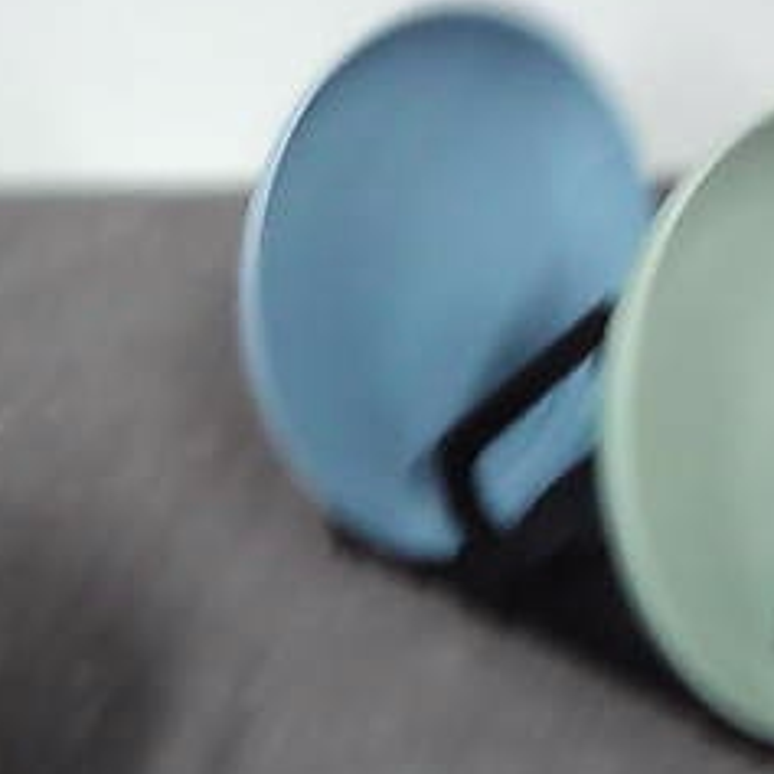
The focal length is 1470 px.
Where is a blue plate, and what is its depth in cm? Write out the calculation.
Location: (452, 204)
Edges: (291, 470), (556, 42)
Size in the image = √((556 − 291)² + (470 − 42)²) = 503 px
Real size ≈ 18.9 cm
Distance from the camera = focal length × real size / size in the image = 1470 × 18.9 / 503 = 55.2 cm
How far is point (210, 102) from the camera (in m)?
0.832
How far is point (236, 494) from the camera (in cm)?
65.0
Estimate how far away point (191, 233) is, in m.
0.827
